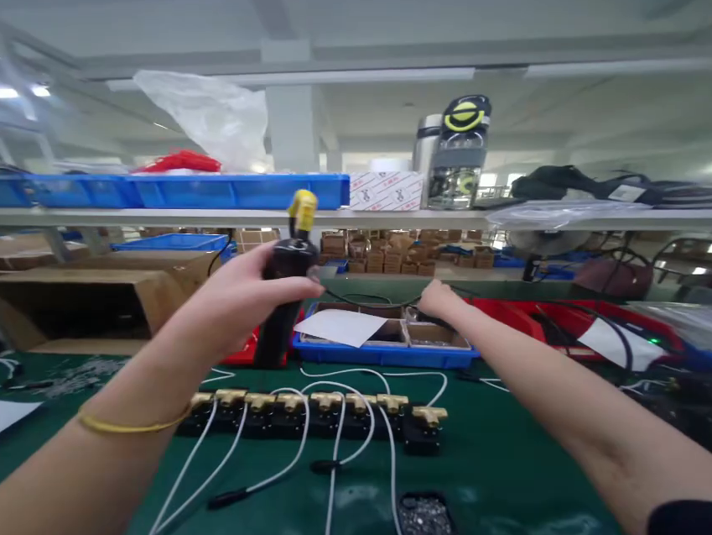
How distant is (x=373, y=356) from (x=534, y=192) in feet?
2.15

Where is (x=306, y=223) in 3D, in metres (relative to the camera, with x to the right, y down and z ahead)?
(-0.040, -0.046, 0.211)

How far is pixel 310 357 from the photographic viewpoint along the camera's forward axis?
606 mm

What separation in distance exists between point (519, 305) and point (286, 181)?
0.72 m

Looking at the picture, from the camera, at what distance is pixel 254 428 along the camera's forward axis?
404 millimetres

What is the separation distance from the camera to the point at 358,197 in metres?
0.47

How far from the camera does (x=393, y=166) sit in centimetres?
63.1

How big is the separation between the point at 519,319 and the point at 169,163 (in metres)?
0.91

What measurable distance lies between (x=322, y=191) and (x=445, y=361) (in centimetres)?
55.7

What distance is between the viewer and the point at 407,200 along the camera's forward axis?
467 mm

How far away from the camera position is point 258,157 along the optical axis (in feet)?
1.86

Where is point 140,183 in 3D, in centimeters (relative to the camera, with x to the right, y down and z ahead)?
(-40.6, -20.6, 47.8)

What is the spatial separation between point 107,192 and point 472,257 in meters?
4.29

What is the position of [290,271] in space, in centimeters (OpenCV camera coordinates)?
(-5.4, 0.5, 20.9)

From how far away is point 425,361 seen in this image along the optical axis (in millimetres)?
614

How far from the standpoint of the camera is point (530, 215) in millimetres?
480

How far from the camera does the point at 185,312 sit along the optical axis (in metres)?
0.16
